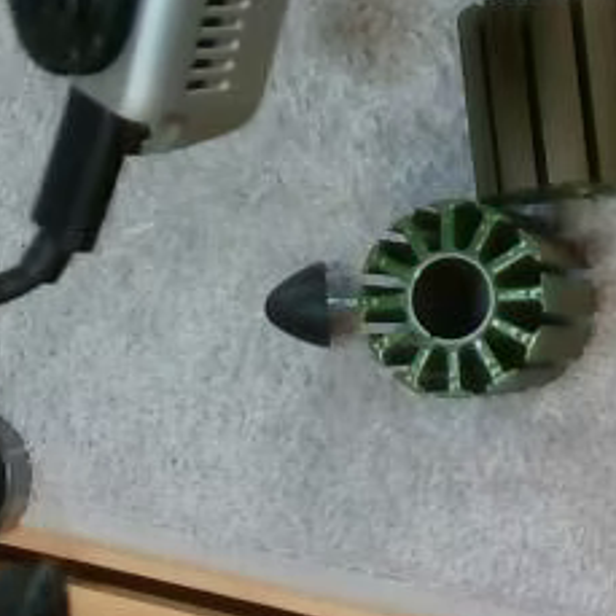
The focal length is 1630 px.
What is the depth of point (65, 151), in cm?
22.9
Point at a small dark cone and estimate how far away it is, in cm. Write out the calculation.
Pixel: (297, 305)
Endpoints: (299, 270), (299, 337)
Size in pixels = 337 - 270 = 67 px
Actual size: about 1.6 cm
Depth = focal length * actual size / size in pixels = 1630 * 1.6 / 67 = 38.9 cm
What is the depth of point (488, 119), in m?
0.33
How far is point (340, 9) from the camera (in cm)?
38.5
